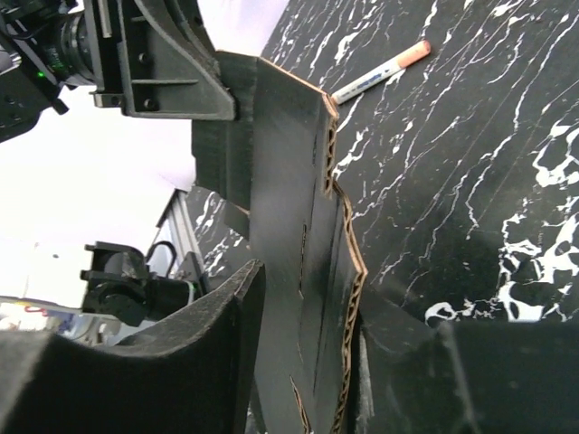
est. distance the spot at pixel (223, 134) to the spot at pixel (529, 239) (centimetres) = 20.1
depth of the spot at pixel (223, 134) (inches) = 10.4
